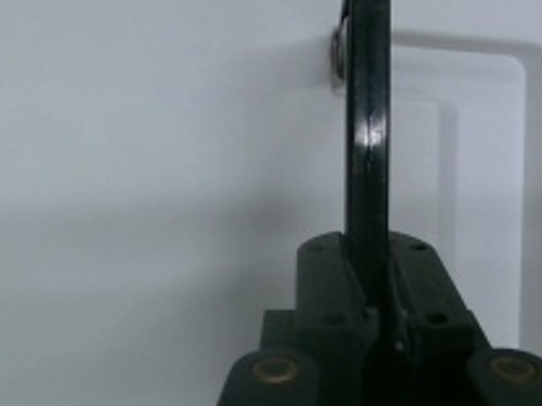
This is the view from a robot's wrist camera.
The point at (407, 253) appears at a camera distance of 10.2 cm.
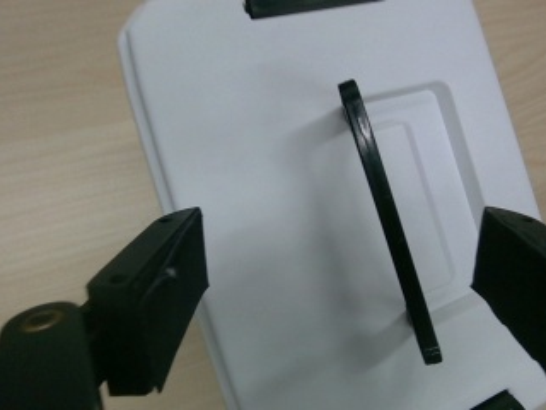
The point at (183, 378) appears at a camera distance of 27.9 cm.
